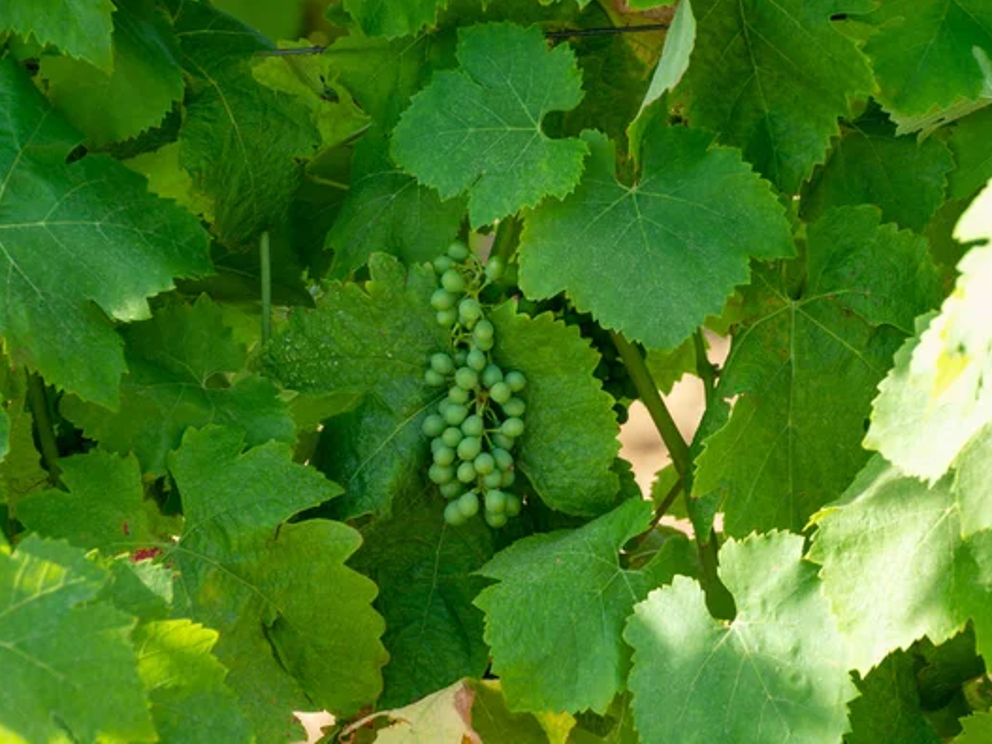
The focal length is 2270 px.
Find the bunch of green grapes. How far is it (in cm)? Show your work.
Location: (473, 398)
Edges: (462, 243), (492, 526)
Size in the image = √((492 − 462)² + (526 − 243)²) = 285 px
Physical size ≈ 13.2 cm
Distance from the camera = focal length × physical size ÷ size in the image = 2270 × 13.2 ÷ 285 = 105.1 cm
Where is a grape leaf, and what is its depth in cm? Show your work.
Location: (812, 372)
Edges: (733, 533), (876, 210)
Size in the image = √((876 − 733)² + (533 − 210)²) = 353 px
Physical size ≈ 16.0 cm
Distance from the camera = focal length × physical size ÷ size in the image = 2270 × 16.0 ÷ 353 = 102.9 cm
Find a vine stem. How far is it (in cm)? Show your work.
Location: (656, 405)
Edges: (618, 332), (688, 488)
Size in the image = √((688 − 618)² + (488 − 332)²) = 171 px
Physical size ≈ 8.3 cm
Distance from the camera = focal length × physical size ÷ size in the image = 2270 × 8.3 ÷ 171 = 110.2 cm
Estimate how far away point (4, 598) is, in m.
0.87
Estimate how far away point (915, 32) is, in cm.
103.3
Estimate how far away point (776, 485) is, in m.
1.02
